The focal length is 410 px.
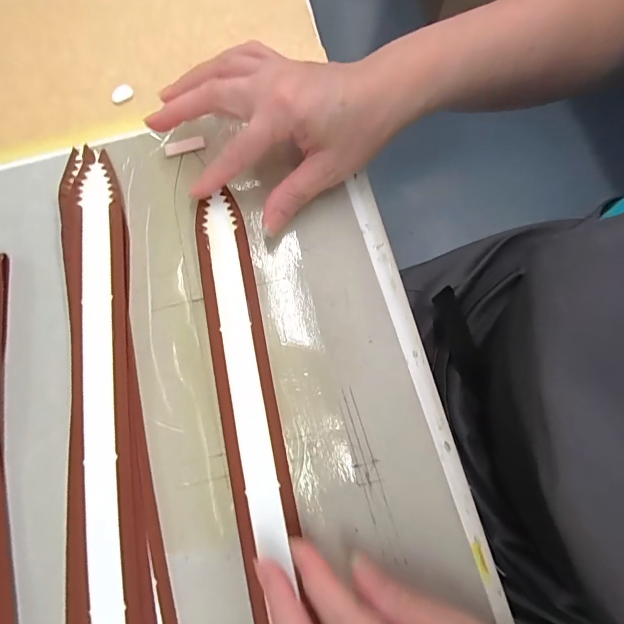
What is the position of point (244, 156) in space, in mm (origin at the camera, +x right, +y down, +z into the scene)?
(-43, -99, 254)

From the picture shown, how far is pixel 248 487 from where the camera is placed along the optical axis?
250mm

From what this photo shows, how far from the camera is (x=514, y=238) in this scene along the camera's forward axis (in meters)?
0.434

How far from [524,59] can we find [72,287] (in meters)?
0.329

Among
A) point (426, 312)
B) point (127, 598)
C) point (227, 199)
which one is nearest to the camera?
point (127, 598)

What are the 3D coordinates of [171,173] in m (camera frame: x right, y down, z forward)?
(-0.106, -0.104, 0.295)

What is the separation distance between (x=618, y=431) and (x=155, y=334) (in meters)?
0.260

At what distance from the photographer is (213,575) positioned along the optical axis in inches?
9.54

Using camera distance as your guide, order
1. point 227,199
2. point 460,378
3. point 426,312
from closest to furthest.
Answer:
1. point 227,199
2. point 460,378
3. point 426,312

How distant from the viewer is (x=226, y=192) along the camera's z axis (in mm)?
287

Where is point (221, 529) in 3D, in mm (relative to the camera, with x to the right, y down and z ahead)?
(-54, 128, 245)

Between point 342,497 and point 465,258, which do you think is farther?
point 465,258

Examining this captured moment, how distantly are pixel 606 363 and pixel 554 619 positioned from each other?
0.988ft

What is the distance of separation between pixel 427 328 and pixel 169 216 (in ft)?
0.926

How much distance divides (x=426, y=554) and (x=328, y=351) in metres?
0.130

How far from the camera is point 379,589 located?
210 millimetres

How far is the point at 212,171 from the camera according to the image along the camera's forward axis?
26.1cm

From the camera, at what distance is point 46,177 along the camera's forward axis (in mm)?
290

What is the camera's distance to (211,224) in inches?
11.07

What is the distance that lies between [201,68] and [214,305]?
0.157m

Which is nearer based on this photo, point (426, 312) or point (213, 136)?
point (213, 136)

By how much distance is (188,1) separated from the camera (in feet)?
1.081
